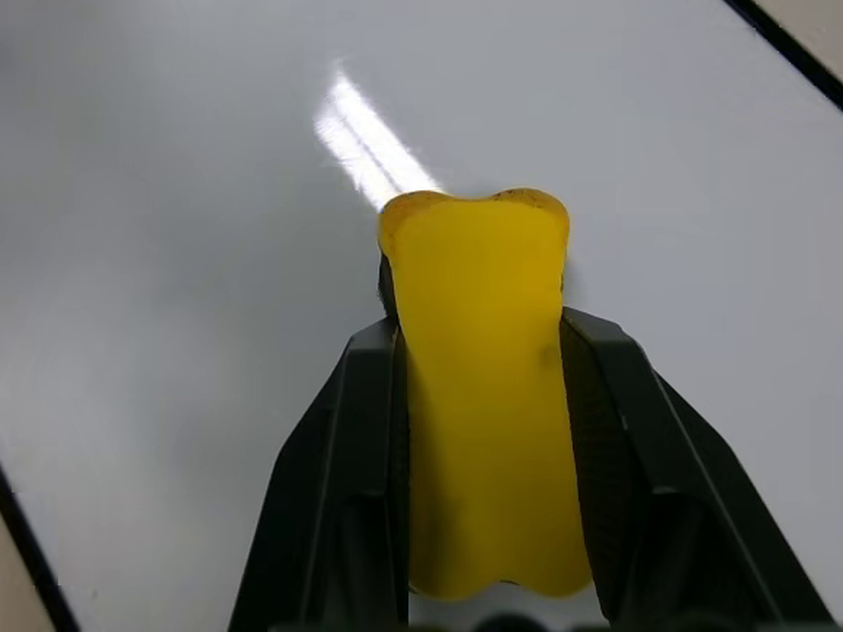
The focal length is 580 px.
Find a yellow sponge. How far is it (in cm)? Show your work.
Pixel: (477, 265)
Opposite edges: (472, 200), (496, 580)
Apparent size = √((496 - 472)² + (580 - 200)²) = 381 px
Physical size ≈ 6.1 cm
Depth = focal length × physical size / apparent size = 580 × 6.1 / 381 = 9.3 cm
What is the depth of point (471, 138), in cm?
13.9
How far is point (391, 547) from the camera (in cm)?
6.5
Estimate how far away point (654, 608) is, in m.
0.068
